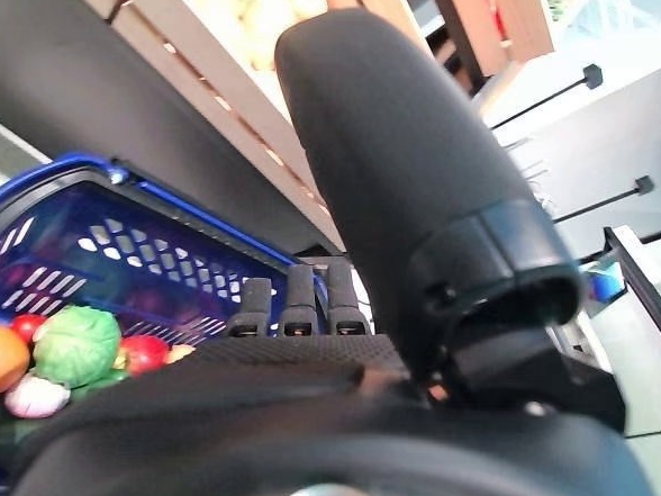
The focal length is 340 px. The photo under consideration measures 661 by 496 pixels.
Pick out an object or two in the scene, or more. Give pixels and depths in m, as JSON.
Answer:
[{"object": "basket", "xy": [110, 249], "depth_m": 0.410}]

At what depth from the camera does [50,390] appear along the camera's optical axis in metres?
0.412

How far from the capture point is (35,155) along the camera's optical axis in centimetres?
60.0

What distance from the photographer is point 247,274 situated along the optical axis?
500mm

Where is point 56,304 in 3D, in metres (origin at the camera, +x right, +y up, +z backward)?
(-0.361, -0.074, -0.455)

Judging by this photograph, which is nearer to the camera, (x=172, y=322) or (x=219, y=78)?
(x=219, y=78)

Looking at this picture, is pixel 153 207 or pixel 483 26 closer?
pixel 153 207

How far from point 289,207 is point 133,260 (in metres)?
0.236

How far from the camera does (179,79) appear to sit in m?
0.395

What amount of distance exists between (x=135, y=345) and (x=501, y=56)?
774mm

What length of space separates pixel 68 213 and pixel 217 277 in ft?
0.632

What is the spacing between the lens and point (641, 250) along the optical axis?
1.586m

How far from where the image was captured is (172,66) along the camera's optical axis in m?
0.382

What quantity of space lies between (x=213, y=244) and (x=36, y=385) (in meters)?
0.261

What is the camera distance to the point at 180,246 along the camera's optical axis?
0.431 metres

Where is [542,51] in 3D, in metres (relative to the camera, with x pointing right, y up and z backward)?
(0.345, 0.321, -0.553)

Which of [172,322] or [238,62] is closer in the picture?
[238,62]

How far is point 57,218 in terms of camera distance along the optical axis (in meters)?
0.353
